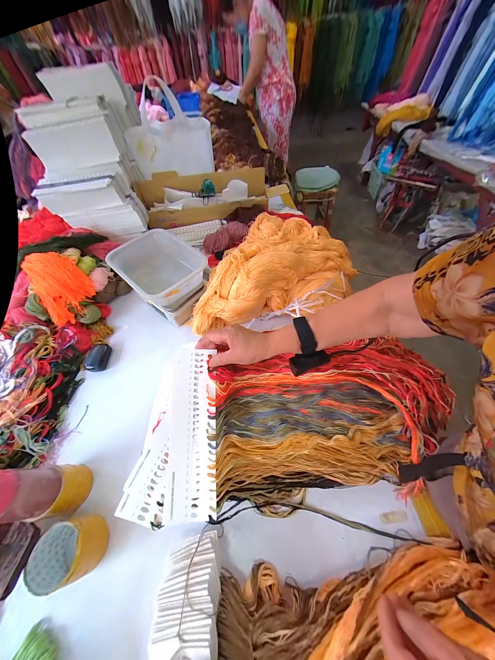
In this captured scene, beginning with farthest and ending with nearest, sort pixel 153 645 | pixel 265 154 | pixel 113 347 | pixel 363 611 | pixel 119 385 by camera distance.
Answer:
pixel 265 154 → pixel 113 347 → pixel 119 385 → pixel 363 611 → pixel 153 645

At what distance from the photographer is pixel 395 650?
0.19 m

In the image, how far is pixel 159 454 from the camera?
408 mm

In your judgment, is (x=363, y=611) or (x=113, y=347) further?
(x=113, y=347)

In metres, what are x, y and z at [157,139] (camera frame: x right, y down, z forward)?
(-0.321, -0.682, 0.773)

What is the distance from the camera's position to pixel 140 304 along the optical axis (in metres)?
0.71

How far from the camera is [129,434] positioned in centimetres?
51.8

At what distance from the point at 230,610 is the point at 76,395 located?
537mm

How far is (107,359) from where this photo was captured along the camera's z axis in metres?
0.60

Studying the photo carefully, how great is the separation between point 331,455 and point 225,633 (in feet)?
0.90

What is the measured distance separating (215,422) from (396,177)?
2551 millimetres

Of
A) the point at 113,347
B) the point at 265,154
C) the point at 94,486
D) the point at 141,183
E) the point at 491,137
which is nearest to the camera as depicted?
the point at 94,486

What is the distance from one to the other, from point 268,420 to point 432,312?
29.4 centimetres

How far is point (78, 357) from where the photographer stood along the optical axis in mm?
603

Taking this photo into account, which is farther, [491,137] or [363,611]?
[491,137]

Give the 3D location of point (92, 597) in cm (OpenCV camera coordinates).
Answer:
(-25.7, 44.5, 35.8)

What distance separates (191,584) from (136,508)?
0.455ft

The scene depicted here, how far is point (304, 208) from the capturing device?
2070mm

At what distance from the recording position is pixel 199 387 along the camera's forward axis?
0.39 meters

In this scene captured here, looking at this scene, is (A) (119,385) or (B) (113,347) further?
(B) (113,347)

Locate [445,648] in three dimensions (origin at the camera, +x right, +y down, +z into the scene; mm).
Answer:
(167, 270, 183)

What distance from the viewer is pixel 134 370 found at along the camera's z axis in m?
0.59

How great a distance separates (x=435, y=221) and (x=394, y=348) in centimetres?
196.0
